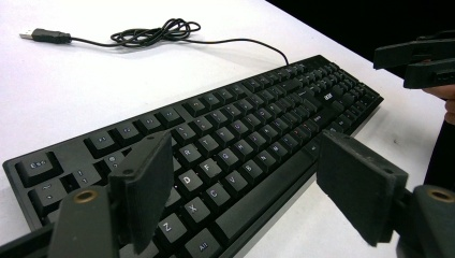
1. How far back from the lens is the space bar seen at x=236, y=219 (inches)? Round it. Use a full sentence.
Relative to the camera, the space bar seen at x=236, y=219 sits at a depth of 6 in.
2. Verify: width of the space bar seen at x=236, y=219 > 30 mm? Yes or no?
No.
